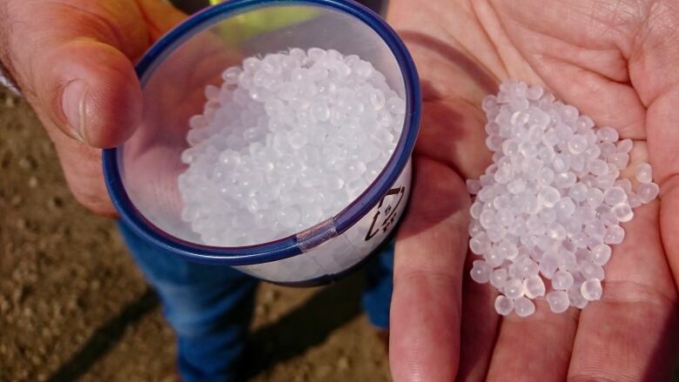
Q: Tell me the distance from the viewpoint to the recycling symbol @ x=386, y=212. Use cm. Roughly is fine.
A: 32
